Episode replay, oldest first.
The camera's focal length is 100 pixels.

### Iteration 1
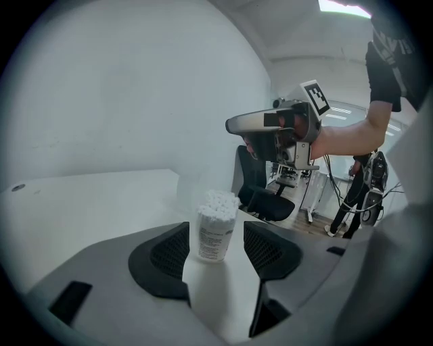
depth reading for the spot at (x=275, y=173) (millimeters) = 3222
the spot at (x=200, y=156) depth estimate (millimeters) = 742
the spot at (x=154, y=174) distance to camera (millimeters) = 410

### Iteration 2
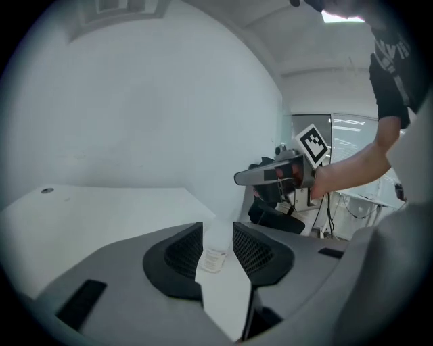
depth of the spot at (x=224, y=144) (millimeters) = 830
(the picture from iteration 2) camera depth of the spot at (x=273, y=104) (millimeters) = 1299
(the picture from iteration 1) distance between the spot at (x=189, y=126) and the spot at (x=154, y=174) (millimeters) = 380
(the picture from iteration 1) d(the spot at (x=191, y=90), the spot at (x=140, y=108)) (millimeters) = 343
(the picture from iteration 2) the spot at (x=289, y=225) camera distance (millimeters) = 802
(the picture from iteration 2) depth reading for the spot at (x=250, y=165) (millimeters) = 1121
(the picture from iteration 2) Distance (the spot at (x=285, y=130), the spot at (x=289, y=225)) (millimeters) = 1754
